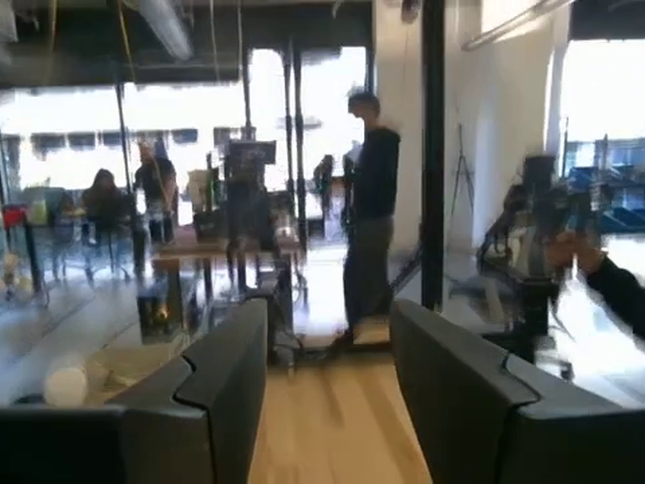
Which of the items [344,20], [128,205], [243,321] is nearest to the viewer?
[243,321]

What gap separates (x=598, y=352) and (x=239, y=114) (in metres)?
4.014

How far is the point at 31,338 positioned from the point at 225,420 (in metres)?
3.957

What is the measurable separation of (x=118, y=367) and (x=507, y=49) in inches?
189.05

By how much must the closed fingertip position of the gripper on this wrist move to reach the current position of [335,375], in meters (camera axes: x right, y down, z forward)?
(0.023, 0.253, 0.780)

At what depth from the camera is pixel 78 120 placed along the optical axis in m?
4.346

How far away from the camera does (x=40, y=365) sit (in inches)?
110.20

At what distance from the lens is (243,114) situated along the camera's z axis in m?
4.413

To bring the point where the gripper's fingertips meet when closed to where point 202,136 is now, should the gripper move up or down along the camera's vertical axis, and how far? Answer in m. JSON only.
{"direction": "up", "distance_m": 1.107}

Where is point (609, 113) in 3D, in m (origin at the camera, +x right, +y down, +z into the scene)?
(2.807, -1.259, 4.454)

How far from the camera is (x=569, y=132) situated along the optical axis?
4484 mm

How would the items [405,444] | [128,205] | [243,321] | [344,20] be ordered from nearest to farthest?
[243,321], [405,444], [128,205], [344,20]

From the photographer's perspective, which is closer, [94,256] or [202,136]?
[94,256]

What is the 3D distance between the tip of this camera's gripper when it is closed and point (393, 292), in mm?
819

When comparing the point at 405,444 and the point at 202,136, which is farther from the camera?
the point at 202,136

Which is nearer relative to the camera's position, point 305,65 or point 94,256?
point 94,256

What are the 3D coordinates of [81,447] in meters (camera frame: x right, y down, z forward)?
(-0.020, 0.017, 0.034)

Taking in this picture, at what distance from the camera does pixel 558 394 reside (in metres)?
0.063

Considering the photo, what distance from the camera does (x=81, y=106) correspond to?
4.331 meters

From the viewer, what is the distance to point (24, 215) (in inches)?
154.22

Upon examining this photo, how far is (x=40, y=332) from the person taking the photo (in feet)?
10.979

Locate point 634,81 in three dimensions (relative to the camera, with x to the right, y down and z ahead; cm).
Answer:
(301.2, -155.2, 440.6)

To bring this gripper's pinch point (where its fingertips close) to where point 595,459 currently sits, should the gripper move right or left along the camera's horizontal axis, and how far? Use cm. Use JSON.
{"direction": "right", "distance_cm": 2.6}

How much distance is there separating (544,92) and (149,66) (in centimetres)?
394.8

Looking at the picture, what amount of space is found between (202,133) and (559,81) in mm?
3577

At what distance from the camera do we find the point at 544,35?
14.224ft

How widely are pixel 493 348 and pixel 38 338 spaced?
3.948m
